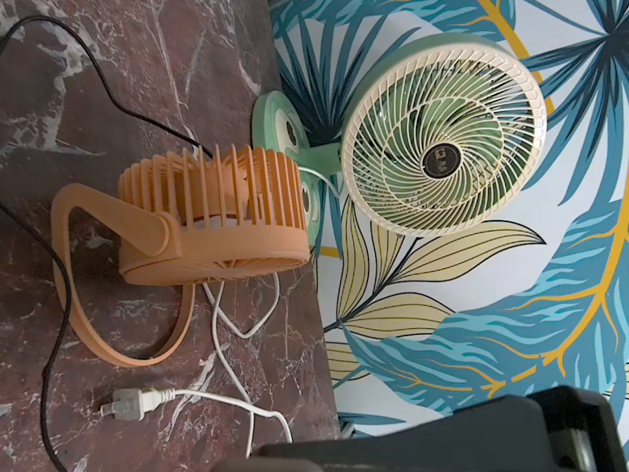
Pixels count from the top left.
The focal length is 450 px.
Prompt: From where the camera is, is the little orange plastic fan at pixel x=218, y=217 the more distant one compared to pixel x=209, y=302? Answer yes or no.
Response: No.

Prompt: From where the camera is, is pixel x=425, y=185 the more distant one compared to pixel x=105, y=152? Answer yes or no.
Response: Yes.

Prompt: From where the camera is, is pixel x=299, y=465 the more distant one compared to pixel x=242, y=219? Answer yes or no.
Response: No.

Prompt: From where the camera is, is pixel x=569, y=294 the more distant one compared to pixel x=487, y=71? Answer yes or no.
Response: Yes.

